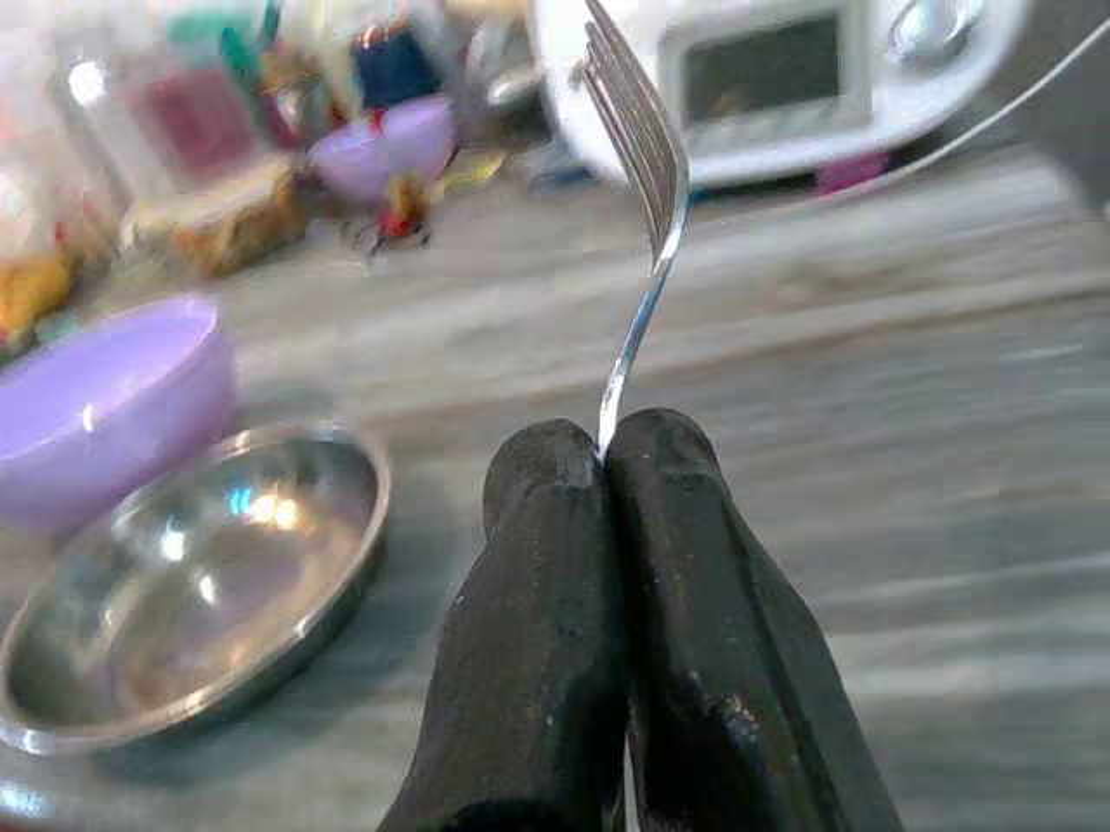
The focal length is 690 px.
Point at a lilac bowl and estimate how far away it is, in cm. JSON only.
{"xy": [356, 160], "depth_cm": 58.9}
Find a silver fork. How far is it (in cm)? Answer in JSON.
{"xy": [642, 130], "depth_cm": 12.9}
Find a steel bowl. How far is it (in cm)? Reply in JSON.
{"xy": [195, 597], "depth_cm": 28.0}
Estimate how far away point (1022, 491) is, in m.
0.203
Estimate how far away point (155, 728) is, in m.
0.203
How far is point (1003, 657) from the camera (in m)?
0.167
